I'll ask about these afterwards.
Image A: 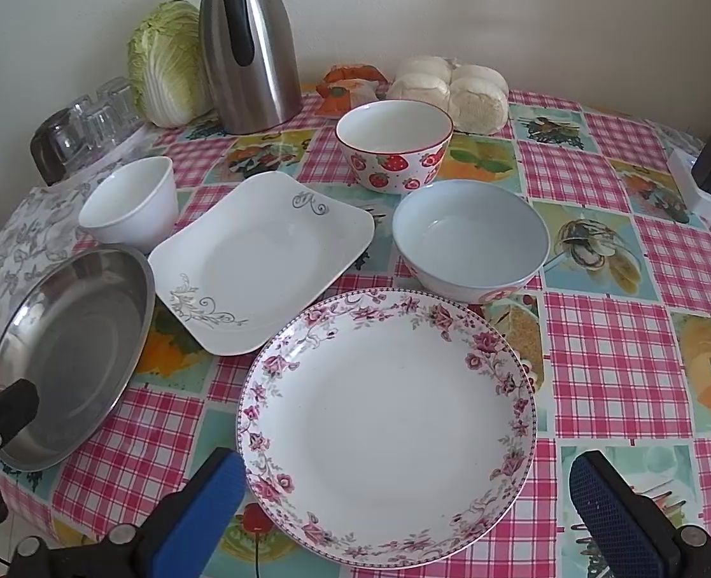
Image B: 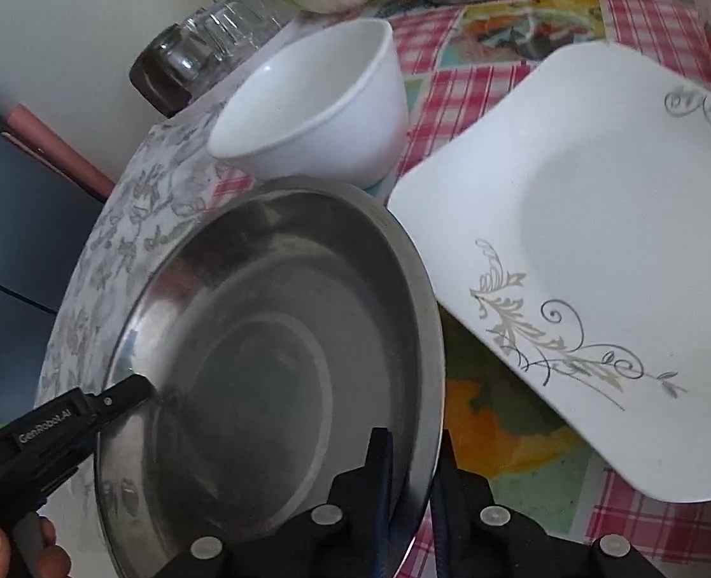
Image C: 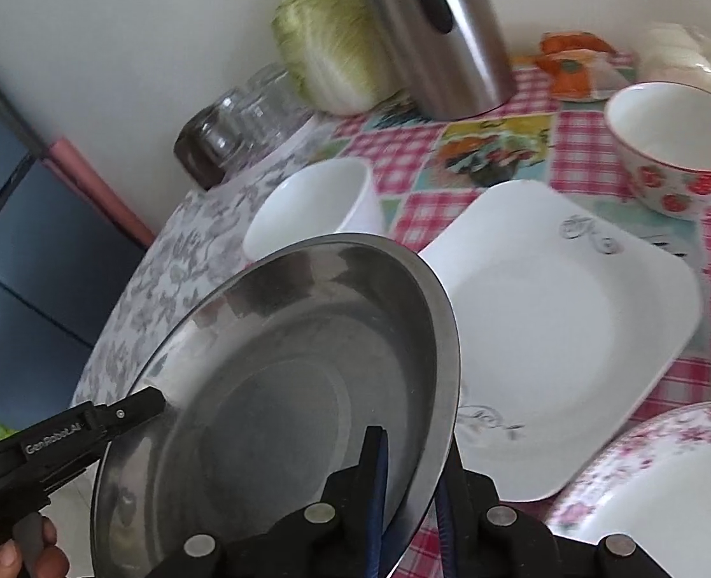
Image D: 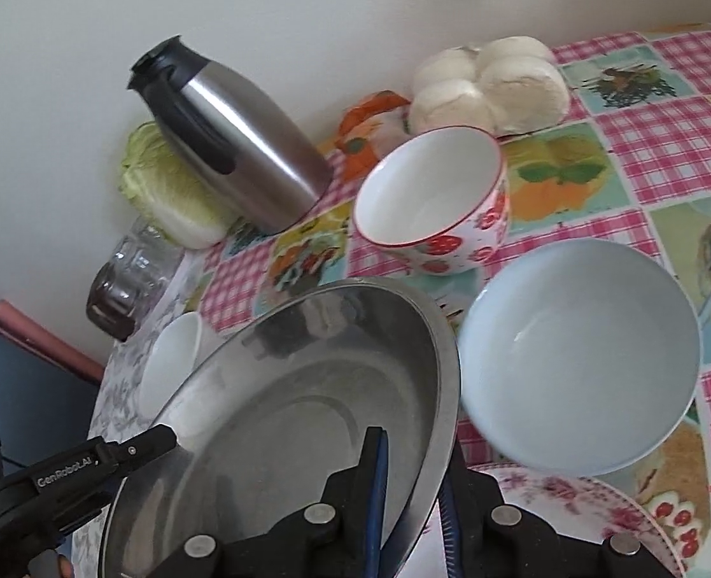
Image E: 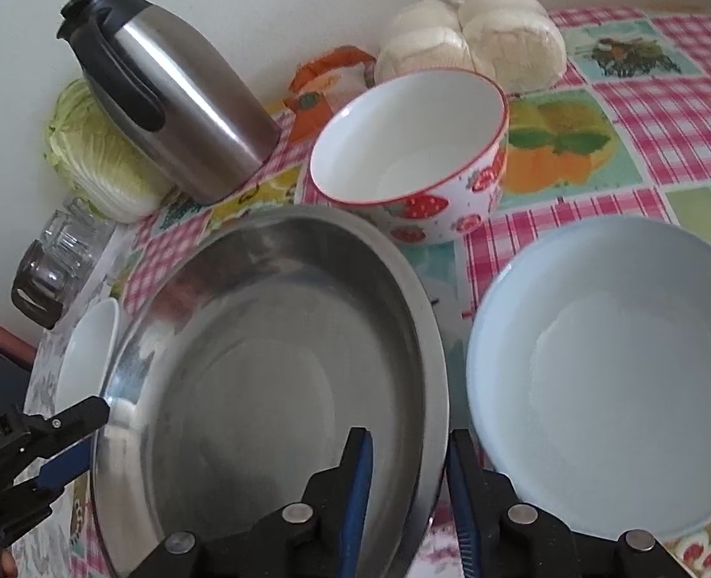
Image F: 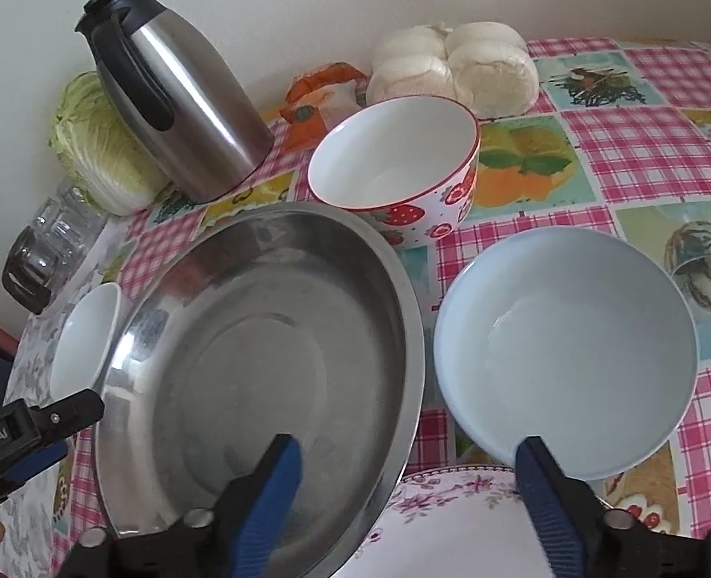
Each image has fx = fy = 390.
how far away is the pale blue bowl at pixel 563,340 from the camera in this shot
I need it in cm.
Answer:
The distance from the camera to the pale blue bowl at pixel 563,340 is 16.6 cm.
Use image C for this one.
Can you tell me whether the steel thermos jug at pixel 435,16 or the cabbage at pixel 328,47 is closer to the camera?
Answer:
Of the two, the steel thermos jug at pixel 435,16 and the cabbage at pixel 328,47, the one nearest the camera is the steel thermos jug.
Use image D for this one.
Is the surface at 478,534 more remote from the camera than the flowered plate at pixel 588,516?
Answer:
no
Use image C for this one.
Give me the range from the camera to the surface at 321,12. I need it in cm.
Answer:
The distance between the lens and the surface at 321,12 is 36.5 cm.
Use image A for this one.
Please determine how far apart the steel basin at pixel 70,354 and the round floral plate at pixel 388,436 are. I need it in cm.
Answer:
distance from the steel basin at pixel 70,354 to the round floral plate at pixel 388,436 is roughly 31.6 cm
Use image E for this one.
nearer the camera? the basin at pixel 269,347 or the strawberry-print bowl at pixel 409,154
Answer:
Of the basin at pixel 269,347 and the strawberry-print bowl at pixel 409,154, the camera is closer to the basin.
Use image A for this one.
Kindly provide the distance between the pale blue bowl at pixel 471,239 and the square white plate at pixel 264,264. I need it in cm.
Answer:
The distance of the pale blue bowl at pixel 471,239 from the square white plate at pixel 264,264 is about 17.4 cm.
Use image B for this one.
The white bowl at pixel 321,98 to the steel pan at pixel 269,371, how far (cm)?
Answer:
Between the white bowl at pixel 321,98 and the steel pan at pixel 269,371, the distance is 18.3 cm.
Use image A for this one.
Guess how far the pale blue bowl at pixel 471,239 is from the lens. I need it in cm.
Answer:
Looking through the camera, the pale blue bowl at pixel 471,239 is about 30.0 cm away.
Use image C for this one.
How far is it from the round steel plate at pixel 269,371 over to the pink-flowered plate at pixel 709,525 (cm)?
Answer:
The vector from the round steel plate at pixel 269,371 to the pink-flowered plate at pixel 709,525 has a length of 24.0 cm.
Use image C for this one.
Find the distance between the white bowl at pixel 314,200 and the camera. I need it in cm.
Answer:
The picture puts the white bowl at pixel 314,200 at a depth of 35.2 cm.
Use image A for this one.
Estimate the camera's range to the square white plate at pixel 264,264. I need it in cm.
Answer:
The square white plate at pixel 264,264 is at a depth of 33.3 cm.
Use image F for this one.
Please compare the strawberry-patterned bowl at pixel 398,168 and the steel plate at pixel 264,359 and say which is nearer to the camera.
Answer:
Depth-wise, of the strawberry-patterned bowl at pixel 398,168 and the steel plate at pixel 264,359, the nearer is the steel plate.
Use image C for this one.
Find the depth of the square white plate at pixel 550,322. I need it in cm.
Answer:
The estimated depth of the square white plate at pixel 550,322 from the camera is 20.6 cm.
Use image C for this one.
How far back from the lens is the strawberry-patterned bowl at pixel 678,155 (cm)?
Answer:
The range from the camera to the strawberry-patterned bowl at pixel 678,155 is 21.3 cm.
